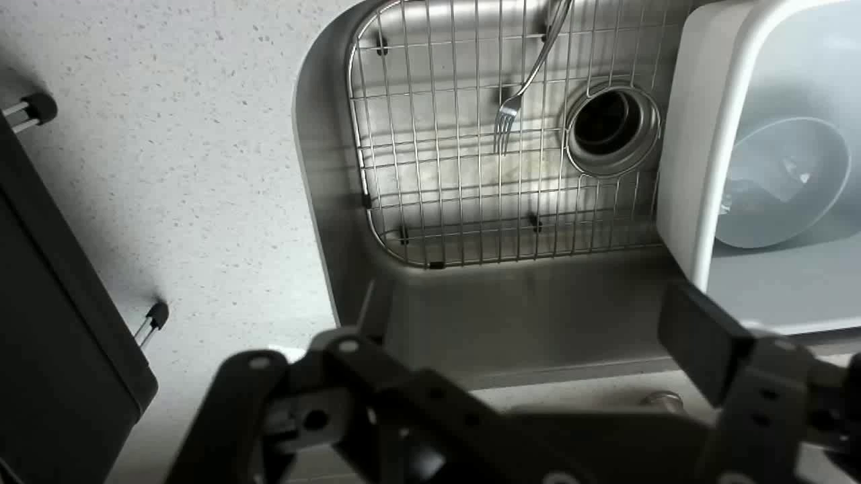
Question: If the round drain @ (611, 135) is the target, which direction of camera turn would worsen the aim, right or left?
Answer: left

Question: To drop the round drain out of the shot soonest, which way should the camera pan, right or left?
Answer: left

